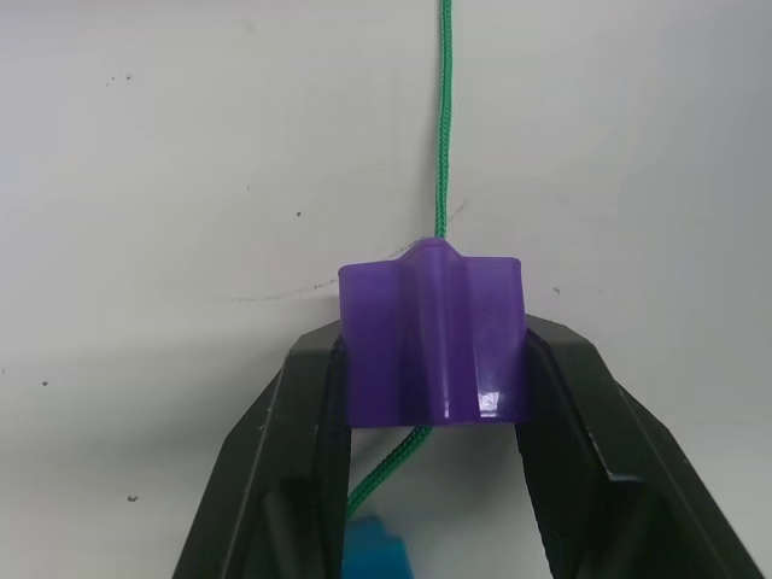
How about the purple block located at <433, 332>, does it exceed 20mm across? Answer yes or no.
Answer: Yes
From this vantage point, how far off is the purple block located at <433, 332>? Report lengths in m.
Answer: The z-distance from the camera to the purple block located at <433, 332> is 0.076m.
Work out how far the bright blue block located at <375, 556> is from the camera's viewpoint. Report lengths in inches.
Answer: The bright blue block located at <375, 556> appears at a camera distance of 3.4in.
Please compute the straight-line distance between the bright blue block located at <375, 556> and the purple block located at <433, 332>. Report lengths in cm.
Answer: The segment joining the bright blue block located at <375, 556> and the purple block located at <433, 332> has a length of 4.4cm.
